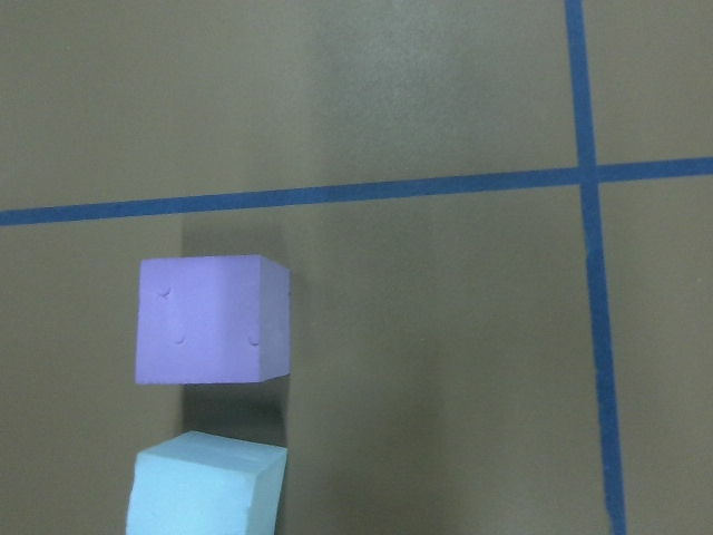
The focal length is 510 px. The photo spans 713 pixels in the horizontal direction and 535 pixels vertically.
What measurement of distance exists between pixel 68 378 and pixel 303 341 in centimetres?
14.8

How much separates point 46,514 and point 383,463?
8.02 inches

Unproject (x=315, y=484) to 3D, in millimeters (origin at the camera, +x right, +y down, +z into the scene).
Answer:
(-23, 122, 288)

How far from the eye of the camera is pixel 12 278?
1.069 ft

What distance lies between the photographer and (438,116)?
0.307 m

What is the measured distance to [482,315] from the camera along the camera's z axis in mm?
289

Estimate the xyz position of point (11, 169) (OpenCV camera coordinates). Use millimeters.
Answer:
(-226, -63, 336)

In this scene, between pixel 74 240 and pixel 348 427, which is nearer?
pixel 348 427

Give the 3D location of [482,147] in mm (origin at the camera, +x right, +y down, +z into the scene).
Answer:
(74, -69, 301)

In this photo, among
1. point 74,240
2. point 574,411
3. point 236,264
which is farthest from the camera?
point 74,240

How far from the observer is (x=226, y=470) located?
23.7 cm

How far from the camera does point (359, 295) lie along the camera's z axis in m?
0.298

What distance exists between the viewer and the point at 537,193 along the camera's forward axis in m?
0.294

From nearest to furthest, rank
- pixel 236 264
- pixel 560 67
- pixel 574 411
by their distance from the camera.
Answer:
pixel 236 264
pixel 574 411
pixel 560 67

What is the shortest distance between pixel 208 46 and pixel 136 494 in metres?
0.264

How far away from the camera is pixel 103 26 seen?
34.1 centimetres

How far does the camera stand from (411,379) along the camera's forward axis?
289 millimetres

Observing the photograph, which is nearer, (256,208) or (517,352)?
(517,352)

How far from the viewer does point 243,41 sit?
0.327 metres

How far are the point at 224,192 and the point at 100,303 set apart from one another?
0.103 m

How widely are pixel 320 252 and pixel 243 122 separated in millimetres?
97

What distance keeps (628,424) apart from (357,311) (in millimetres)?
158

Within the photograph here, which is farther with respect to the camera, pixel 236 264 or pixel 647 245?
pixel 647 245
